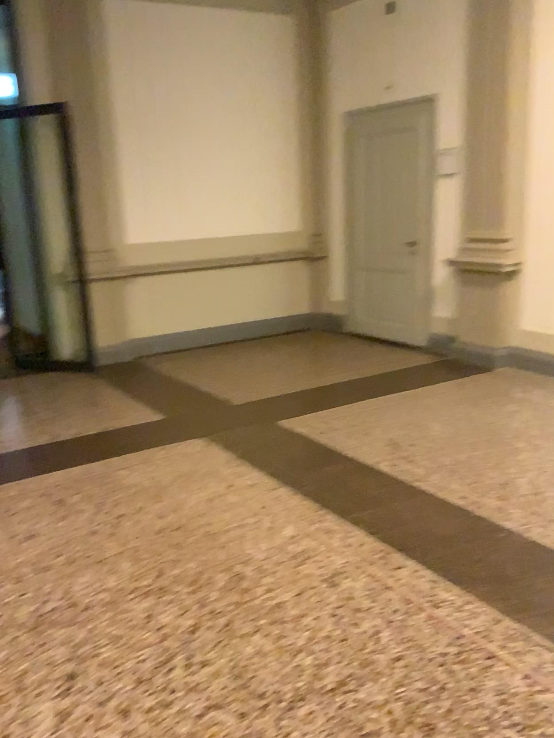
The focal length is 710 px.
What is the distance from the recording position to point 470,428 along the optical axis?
14.5 ft

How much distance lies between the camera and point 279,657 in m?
2.31

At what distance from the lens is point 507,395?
500 cm

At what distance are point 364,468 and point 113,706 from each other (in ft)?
6.73

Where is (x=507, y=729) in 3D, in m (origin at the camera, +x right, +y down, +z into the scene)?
(0.64, 1.01, 1.98)

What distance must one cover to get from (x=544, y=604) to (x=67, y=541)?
1.99m

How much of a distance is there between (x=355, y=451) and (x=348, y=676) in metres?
1.95

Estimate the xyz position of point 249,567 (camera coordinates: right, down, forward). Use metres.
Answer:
(-0.11, 0.81, 2.86)

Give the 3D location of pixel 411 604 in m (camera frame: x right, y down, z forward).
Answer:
(0.49, 0.86, 2.58)

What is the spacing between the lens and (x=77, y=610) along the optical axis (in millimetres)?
2597

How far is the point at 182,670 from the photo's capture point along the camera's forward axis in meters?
2.26

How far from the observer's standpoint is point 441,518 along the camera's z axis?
10.6 ft

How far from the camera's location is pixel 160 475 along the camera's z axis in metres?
3.84

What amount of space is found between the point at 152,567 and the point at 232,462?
3.82 feet

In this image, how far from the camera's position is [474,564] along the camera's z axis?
9.27ft

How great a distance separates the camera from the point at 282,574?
281 cm
